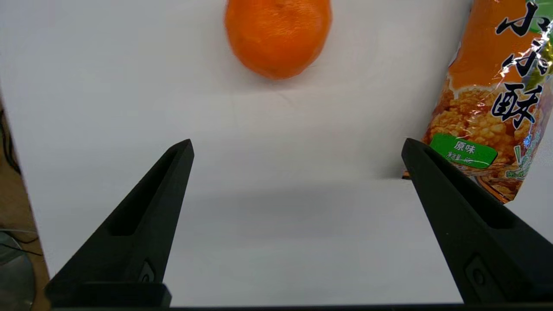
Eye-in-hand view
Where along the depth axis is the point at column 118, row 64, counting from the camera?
Roughly 238 millimeters from the viewpoint.

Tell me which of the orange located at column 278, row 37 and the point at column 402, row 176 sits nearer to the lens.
The orange located at column 278, row 37.

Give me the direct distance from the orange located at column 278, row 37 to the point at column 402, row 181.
Roughly 172 millimeters in a straight line.

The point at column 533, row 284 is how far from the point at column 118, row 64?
Around 285 millimeters, point to point.

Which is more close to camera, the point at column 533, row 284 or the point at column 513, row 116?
The point at column 533, row 284, by the look of it.

